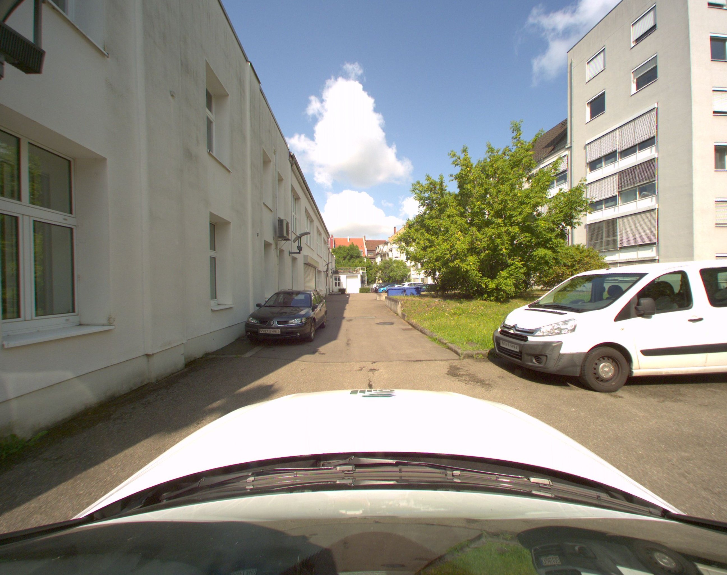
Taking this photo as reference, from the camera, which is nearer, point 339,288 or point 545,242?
point 545,242

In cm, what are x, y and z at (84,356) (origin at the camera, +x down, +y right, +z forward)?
(84, -344, 329)

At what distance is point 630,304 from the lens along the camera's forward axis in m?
4.86

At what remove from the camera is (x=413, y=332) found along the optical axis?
9599 mm

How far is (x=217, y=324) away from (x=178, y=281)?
184 centimetres

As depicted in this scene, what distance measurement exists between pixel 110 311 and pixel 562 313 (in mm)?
7163

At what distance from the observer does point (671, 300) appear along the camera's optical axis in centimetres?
449

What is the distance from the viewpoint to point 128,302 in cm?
444

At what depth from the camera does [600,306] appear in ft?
14.5

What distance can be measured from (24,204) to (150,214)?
70.7 inches

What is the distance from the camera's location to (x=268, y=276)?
10290 millimetres

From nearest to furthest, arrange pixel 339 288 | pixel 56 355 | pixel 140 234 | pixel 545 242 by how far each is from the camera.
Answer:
pixel 56 355
pixel 140 234
pixel 545 242
pixel 339 288

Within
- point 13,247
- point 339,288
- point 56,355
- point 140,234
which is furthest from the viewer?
point 339,288

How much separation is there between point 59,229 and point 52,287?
0.64 metres

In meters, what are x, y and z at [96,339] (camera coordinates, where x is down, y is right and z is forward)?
(0.66, -3.45, 3.45)

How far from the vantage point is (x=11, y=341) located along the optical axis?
258 cm

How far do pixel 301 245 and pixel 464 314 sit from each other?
11681mm

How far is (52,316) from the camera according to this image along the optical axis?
9.65ft

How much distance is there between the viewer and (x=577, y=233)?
2200cm

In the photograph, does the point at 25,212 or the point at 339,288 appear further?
the point at 339,288

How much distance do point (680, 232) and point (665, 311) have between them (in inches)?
695

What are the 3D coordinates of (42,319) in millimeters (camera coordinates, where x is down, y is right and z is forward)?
(345, -3414, 2850)

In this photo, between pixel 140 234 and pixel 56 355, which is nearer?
pixel 56 355
